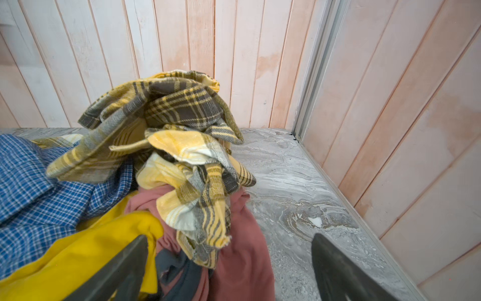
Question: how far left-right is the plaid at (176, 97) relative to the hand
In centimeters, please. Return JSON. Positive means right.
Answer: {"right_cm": -5.0}

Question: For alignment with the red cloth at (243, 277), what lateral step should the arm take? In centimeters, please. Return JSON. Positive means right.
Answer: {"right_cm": 1.8}

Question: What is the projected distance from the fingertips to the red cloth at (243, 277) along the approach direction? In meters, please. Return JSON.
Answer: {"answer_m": 0.052}

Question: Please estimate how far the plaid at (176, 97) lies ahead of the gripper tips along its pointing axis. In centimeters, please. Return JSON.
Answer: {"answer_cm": 10.8}

